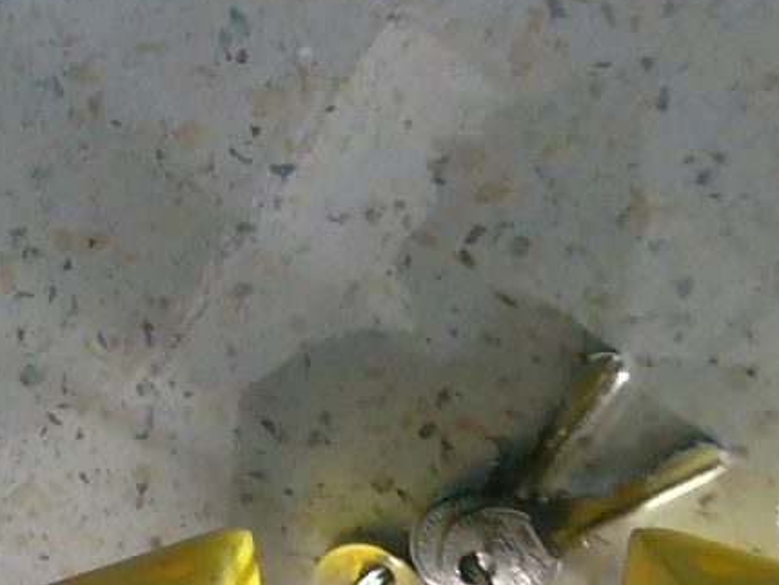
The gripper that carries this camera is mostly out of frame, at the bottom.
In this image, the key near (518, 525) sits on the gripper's right.
